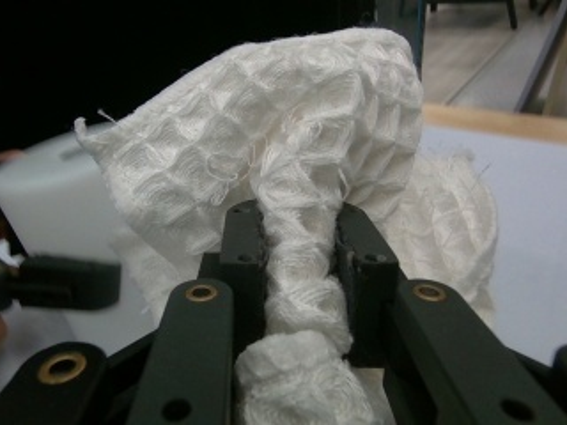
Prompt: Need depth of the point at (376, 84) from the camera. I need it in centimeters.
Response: Somewhere near 10.2 centimeters.

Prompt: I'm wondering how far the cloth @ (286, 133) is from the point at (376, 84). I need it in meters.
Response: About 0.027 meters, straight-line.

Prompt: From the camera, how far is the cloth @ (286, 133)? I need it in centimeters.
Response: Looks like 9.9 centimeters.

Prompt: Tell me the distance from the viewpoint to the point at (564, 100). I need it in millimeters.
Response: About 1453 millimeters from the camera.

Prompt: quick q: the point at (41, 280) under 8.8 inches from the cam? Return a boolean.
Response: true

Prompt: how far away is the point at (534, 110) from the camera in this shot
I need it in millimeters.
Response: It's about 1480 millimeters away.

